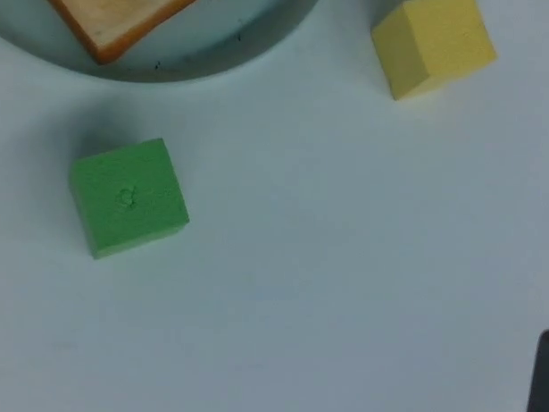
3D dist point (354, 144) to point (269, 253) (cm) = 6
depth reading for point (86, 174) (cm) = 29
sensor-to-point (282, 54) distance (cm) = 36
